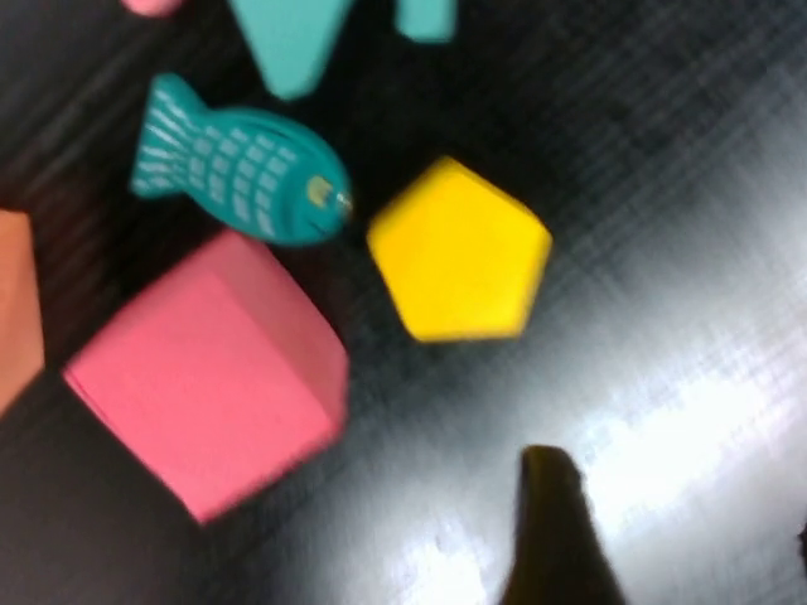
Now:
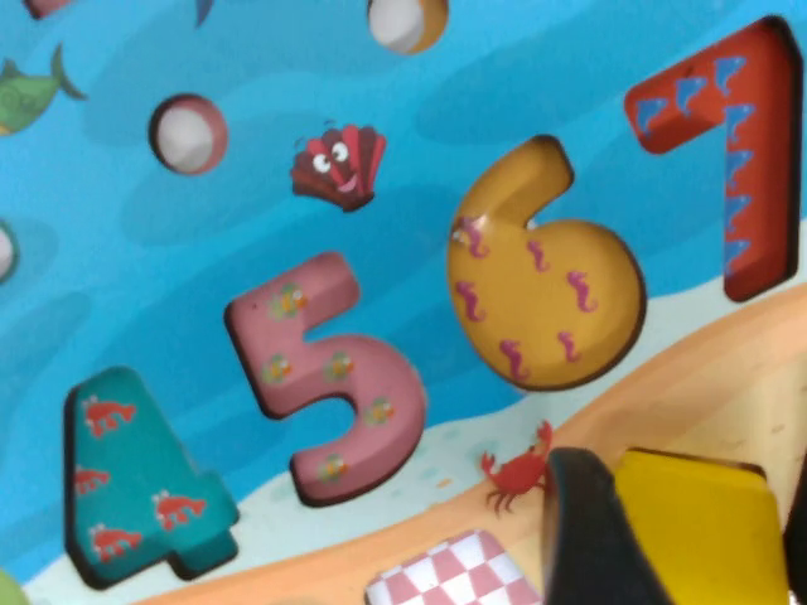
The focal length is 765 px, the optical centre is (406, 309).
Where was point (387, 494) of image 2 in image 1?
out of view
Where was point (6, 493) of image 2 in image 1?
out of view
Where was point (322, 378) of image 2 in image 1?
out of view
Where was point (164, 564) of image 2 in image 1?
out of view
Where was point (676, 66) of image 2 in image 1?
out of view
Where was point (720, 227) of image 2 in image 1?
out of view
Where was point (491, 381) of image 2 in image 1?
out of view
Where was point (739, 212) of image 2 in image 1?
out of view
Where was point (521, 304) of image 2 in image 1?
out of view
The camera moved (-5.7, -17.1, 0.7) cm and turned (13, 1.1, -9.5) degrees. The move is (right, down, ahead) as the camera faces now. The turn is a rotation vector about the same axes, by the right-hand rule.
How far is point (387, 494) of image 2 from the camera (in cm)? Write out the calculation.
Match in image 1: out of view, so can't triangulate
Depth ≈ 13.1 cm
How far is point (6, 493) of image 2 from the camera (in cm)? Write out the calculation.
Match in image 1: out of view, so can't triangulate
Depth ≈ 13.3 cm
